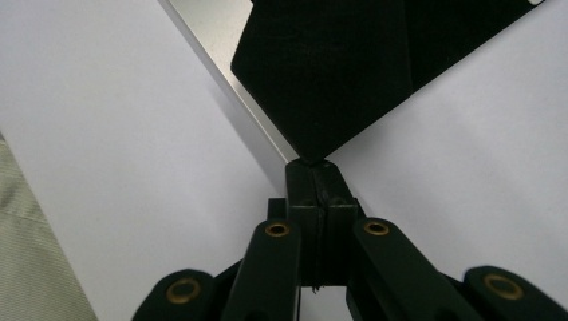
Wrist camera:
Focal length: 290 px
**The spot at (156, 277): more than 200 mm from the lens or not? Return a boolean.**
false

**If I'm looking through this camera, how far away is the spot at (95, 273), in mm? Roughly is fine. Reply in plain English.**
Roughly 109 mm from the viewpoint.

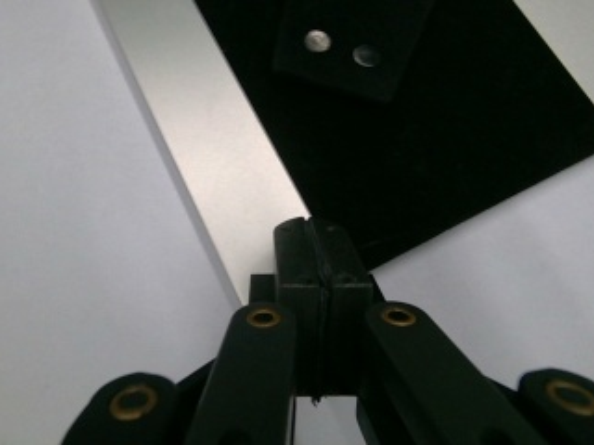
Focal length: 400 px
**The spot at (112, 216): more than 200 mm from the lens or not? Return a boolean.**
false

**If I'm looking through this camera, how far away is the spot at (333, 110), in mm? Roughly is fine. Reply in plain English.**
Roughly 114 mm from the viewpoint.

